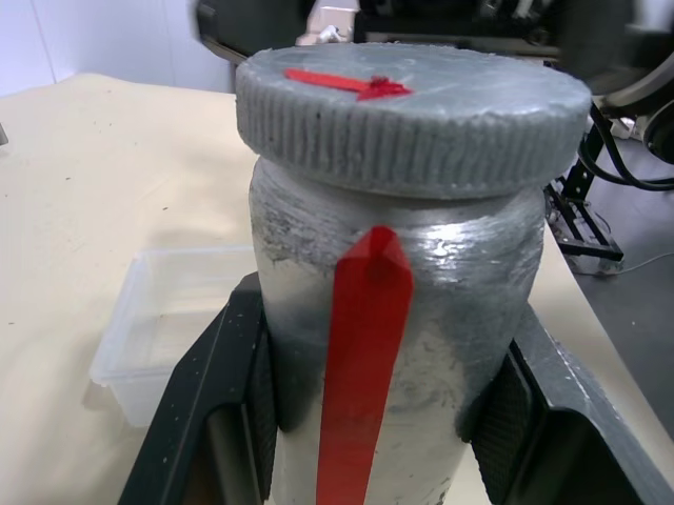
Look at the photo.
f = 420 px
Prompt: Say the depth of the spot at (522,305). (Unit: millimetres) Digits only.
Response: 64

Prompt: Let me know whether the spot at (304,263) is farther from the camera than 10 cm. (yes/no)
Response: No.

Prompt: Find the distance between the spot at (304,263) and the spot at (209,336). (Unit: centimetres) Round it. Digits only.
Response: 2

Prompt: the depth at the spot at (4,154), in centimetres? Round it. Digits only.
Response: 48

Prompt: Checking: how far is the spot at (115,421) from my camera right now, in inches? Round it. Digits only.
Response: 8

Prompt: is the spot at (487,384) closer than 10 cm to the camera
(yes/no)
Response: Yes.

